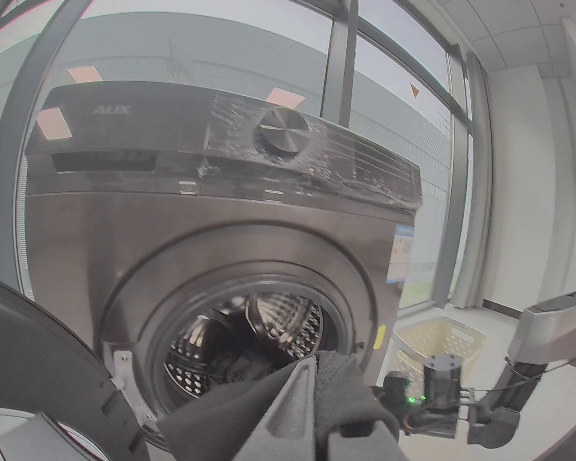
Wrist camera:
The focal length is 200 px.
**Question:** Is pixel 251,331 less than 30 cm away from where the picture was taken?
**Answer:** no

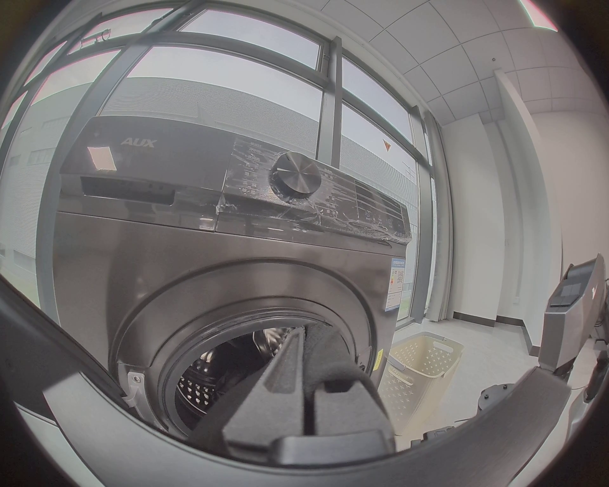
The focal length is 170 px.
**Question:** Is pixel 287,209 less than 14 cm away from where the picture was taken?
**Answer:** no

